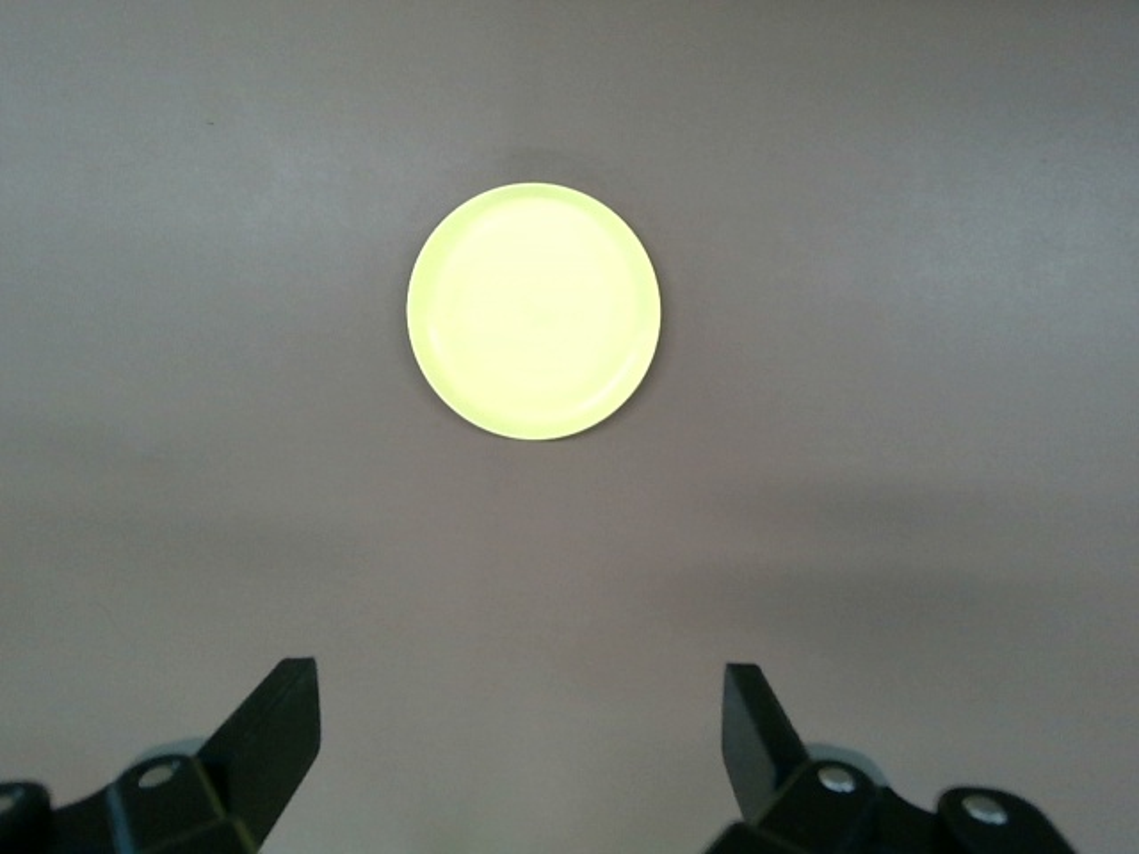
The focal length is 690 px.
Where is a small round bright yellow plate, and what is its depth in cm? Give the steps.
Position in the image: (536, 310)
Endpoints: (533, 184), (533, 440)
Span in pixels = 440 - 184 = 256 px
Physical span ~ 18.8 cm
Depth = focal length * physical span / span in pixels = 690 * 18.8 / 256 = 50.7 cm
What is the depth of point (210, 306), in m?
0.528
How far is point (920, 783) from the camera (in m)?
0.575
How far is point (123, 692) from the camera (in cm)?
58.3
